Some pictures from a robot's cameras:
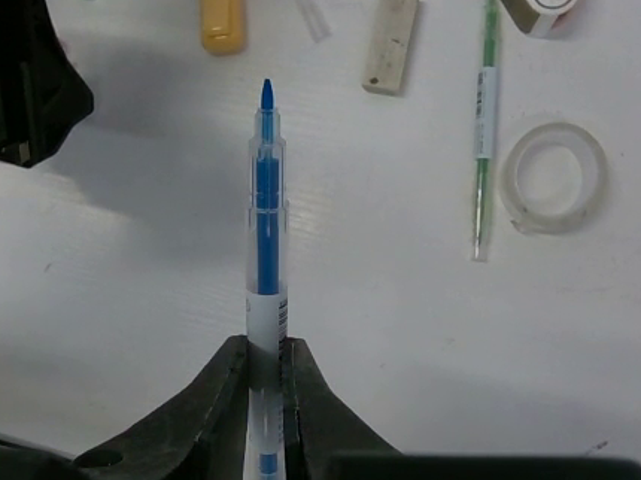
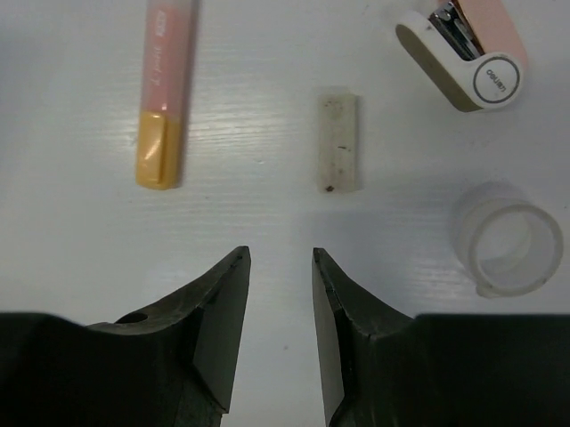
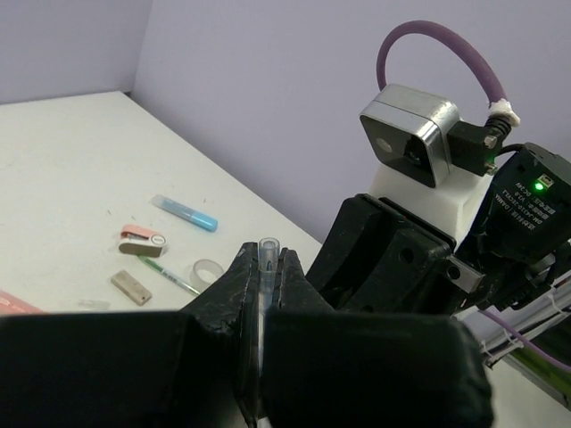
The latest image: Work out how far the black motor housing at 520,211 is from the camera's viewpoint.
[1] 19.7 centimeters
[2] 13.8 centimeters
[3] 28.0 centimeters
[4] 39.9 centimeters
1
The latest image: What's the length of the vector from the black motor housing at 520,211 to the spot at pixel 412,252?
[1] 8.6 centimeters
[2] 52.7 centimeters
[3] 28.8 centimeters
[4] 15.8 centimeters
1
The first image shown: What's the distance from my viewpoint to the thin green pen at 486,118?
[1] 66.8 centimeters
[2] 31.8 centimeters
2
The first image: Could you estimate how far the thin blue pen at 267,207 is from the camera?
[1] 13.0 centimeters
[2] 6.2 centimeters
1
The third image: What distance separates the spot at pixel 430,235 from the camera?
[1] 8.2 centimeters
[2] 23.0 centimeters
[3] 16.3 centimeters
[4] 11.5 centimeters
3
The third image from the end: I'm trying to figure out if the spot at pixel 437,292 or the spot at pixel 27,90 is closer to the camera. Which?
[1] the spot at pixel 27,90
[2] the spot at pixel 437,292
1
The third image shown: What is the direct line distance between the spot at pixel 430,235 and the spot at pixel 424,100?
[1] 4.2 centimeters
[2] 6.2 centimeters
2
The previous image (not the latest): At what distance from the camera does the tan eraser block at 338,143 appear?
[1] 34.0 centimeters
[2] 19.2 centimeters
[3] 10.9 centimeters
2
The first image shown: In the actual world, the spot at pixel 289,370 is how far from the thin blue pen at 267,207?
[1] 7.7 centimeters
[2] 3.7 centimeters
2
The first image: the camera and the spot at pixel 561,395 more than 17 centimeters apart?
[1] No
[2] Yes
2
